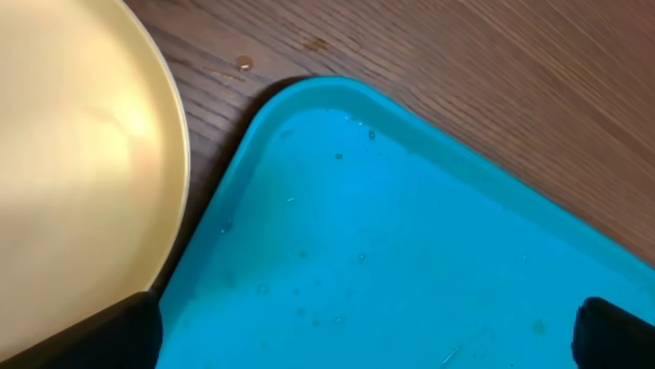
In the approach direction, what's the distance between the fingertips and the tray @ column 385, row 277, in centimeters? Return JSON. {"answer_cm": 12.6}
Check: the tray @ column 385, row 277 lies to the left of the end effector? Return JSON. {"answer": false}
